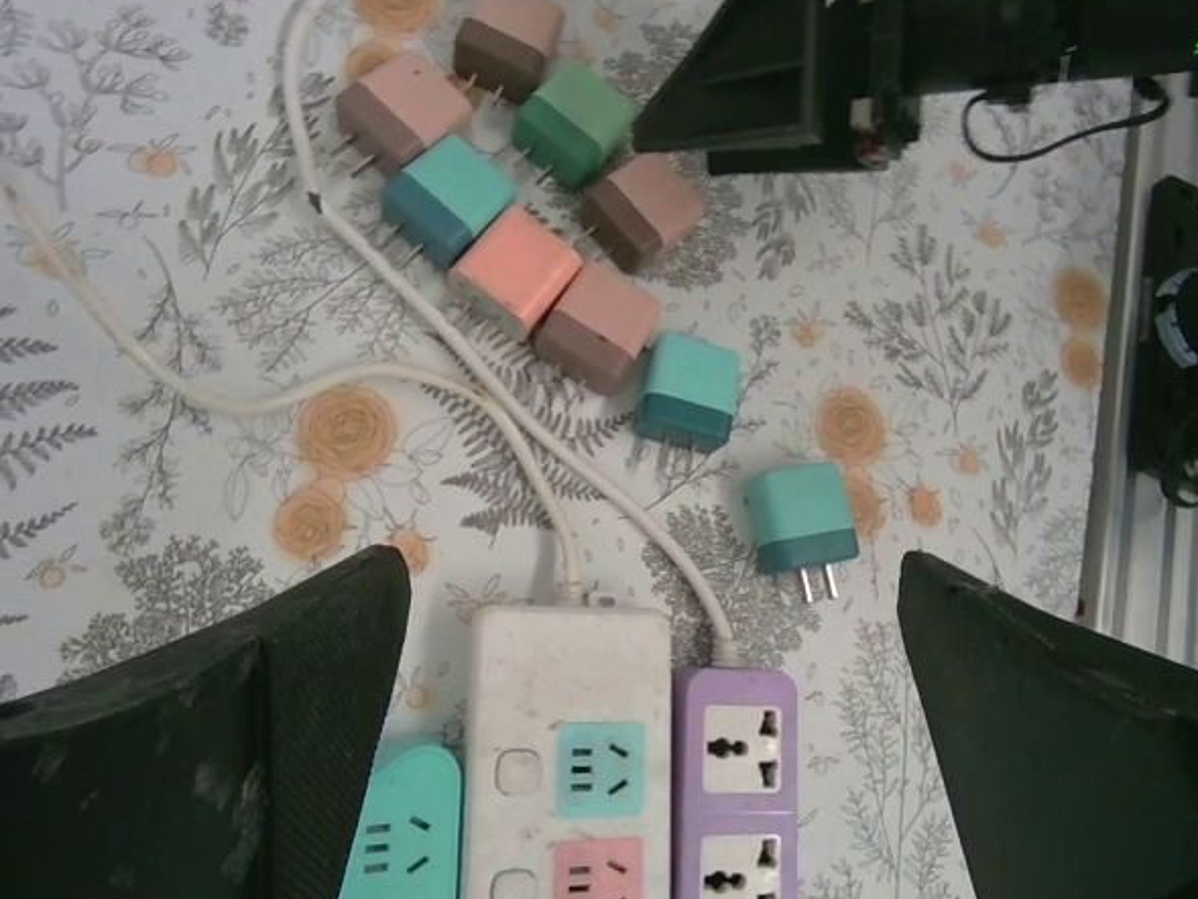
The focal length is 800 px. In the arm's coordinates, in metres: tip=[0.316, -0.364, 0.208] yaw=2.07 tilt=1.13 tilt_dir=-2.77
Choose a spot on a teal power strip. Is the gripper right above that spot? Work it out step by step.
Teal power strip: pixel (399, 879)
Going straight down, the gripper lands at: (540, 616)
Gap right in the image: about -0.046 m
Gap up in the image: about -0.091 m
Image right, in the arm's axes = (cos(yaw), sin(yaw)) = (cos(2.07), sin(2.07)) = (-0.479, 0.878)
Image up, in the arm's axes = (-sin(yaw), cos(yaw)) = (-0.878, -0.479)
Move = gap right * image right + gap up * image up = -0.046 * (-0.479, 0.878) + (-0.091) * (-0.878, -0.479) = (0.102, 0.003) m
Target = tip + move = (0.316, -0.364) + (0.102, 0.003) = (0.418, -0.361) m
Distance to move = sqrt(0.102^2 + 0.003^2) = 0.102 m
Lined up (within 0.02 m)? 0.102 >= 0.02, so no
